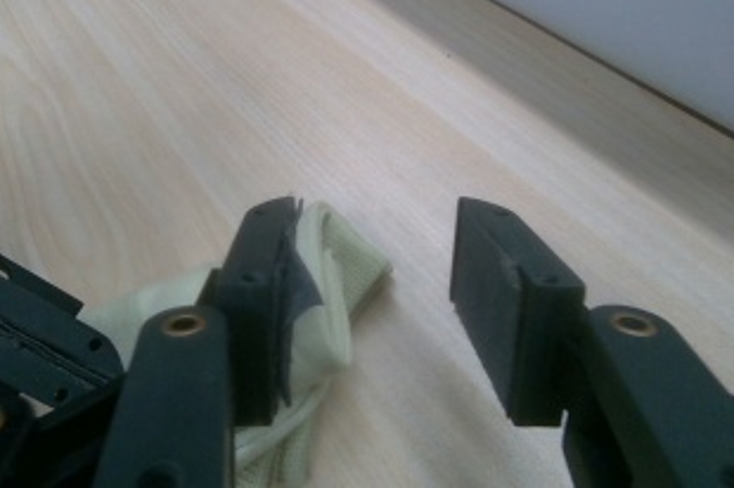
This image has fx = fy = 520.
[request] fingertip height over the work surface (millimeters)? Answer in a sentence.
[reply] The drop is 42mm.
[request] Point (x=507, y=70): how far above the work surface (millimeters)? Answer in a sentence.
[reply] Its height is 0mm.
